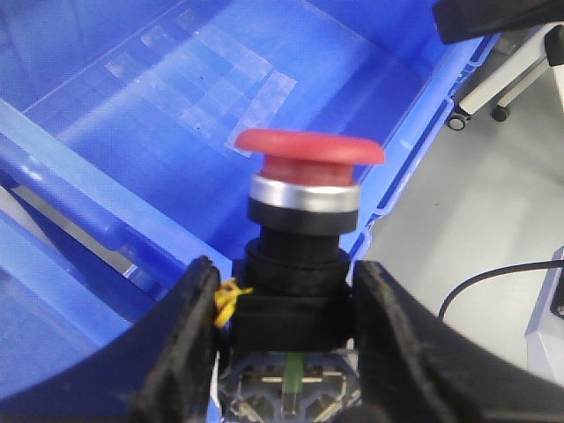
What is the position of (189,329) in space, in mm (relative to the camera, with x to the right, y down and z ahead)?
(-18, 27, 84)

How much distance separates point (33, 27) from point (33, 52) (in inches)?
0.94

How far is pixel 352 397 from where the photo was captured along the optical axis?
0.108 metres

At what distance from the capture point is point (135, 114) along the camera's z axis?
0.440 m

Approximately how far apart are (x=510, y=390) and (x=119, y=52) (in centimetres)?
49.2

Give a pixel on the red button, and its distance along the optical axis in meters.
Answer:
(308,152), 0.100 meters

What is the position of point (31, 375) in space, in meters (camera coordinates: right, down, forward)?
(-0.184, 0.135, 0.319)

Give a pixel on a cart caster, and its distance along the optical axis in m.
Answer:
[458,119], 1.626 m

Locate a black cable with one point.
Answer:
[493,272]

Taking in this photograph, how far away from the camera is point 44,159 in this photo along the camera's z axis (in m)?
0.228

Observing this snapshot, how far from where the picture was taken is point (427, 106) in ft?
1.002

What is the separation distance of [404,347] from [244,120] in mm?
409

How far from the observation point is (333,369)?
107 mm

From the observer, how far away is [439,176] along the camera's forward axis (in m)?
1.510

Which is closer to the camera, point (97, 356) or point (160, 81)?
point (97, 356)

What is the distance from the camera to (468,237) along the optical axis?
1405 mm

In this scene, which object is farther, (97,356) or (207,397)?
(207,397)

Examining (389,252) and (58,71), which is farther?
(389,252)

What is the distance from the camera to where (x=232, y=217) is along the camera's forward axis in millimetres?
409

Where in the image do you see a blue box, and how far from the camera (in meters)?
[176,132], 0.441 meters

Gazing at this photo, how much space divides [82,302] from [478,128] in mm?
1699
